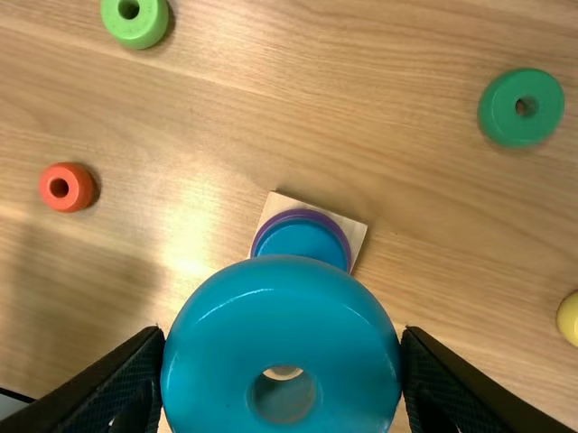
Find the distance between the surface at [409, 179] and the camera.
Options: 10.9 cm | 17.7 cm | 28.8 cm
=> 28.8 cm
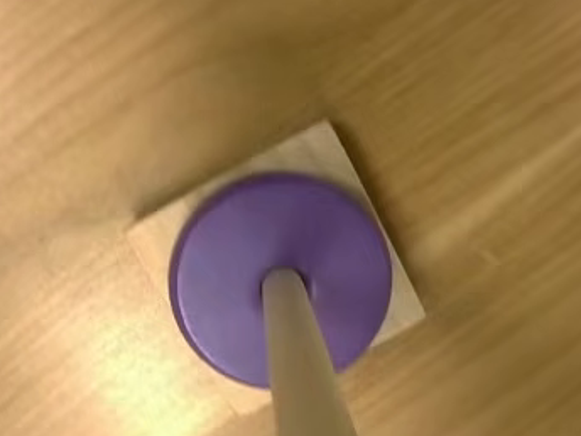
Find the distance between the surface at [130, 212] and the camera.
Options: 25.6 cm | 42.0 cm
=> 25.6 cm
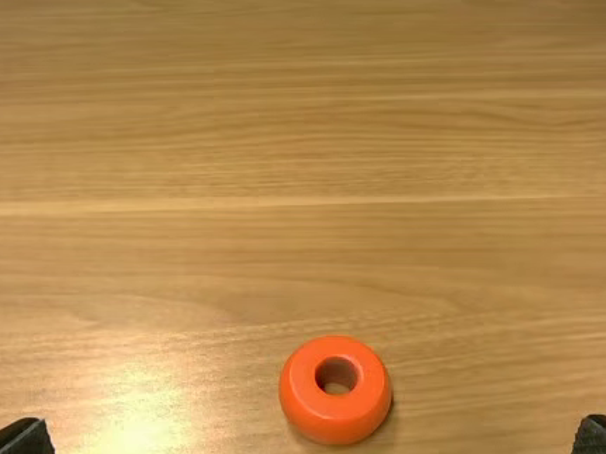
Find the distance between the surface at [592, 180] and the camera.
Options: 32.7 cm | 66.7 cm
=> 32.7 cm
